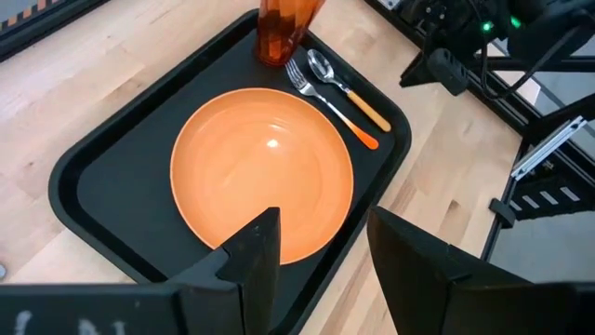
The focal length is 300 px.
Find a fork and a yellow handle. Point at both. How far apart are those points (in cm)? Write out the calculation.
Fork: at (300, 83), depth ~ 49.7 cm
Yellow handle: at (373, 114), depth ~ 51.6 cm
Difference in the image plane ~ 13.4 cm
Depth difference = 51.6 - 49.7 = 1.9 cm
Total distance = sqrt(difference in the image plane**2 + depth difference**2) = sqrt(13.4**2 + 1.9**2) = 13.5 cm
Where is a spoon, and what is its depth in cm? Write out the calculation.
Pixel: (321, 66)
Edges: (308, 54), (382, 130)
Size in the image = sqrt((382 - 308)**2 + (130 - 54)**2) = 106 px
Actual size ~ 18.2 cm
Depth = focal length * actual size / size in the image = 300 * 18.2 / 106 = 51.5 cm
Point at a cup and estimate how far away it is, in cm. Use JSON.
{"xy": [285, 15], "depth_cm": 38.8}
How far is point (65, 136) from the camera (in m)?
0.374
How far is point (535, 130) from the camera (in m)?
0.613
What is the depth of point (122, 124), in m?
0.385
